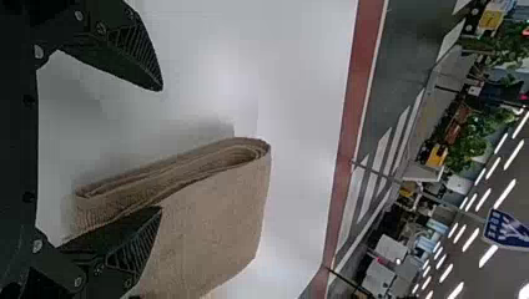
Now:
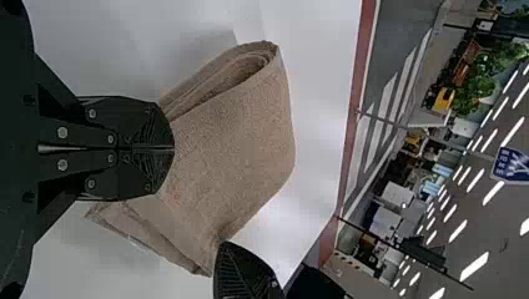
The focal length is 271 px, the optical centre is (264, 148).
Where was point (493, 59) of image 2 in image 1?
[483, 121]
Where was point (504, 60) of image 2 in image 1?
[494, 123]
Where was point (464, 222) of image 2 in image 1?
[461, 284]
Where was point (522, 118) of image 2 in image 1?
[513, 181]
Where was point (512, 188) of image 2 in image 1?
[506, 252]
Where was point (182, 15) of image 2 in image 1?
[190, 109]
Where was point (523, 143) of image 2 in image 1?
[513, 207]
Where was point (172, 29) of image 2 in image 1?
[180, 120]
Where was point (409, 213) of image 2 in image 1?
[403, 270]
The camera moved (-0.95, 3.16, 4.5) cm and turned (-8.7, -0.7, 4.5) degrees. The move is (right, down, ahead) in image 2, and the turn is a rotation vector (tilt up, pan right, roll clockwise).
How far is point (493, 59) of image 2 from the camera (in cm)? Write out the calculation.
In image 1: (483, 121)
Lens distortion: small
Corrected for the turn = (483, 121) rotated by (8.7, 0.7, -4.5) degrees = (491, 60)
Parallax in x = 491 − 493 = -2 px, too small to triangulate
Depth ≈ 924.6 cm
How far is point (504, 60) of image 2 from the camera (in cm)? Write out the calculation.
In image 1: (494, 123)
Lens distortion: small
Corrected for the turn = (494, 123) rotated by (8.7, 0.7, -4.5) degrees = (503, 61)
Parallax in x = 503 − 504 = -1 px, too small to triangulate
Depth ≈ 916.2 cm
